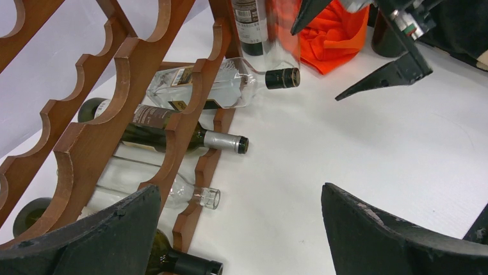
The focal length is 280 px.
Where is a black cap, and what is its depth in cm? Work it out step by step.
Position in the image: (281, 78)
Edges: (265, 80), (300, 76)
Apparent span = √((300 − 265)² + (80 − 76)²) = 35 px
Actual span ≈ 5.2 cm
Depth = focal length × actual span / apparent span = 280 × 5.2 / 35 = 41.6 cm
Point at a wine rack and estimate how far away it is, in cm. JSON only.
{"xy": [73, 138], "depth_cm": 20.3}
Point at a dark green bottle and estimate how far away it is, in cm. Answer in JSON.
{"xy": [168, 259], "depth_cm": 36.1}
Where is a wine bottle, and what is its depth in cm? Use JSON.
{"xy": [143, 134], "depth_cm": 44.2}
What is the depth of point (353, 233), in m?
0.105
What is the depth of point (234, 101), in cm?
45.4
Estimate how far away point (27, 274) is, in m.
0.056
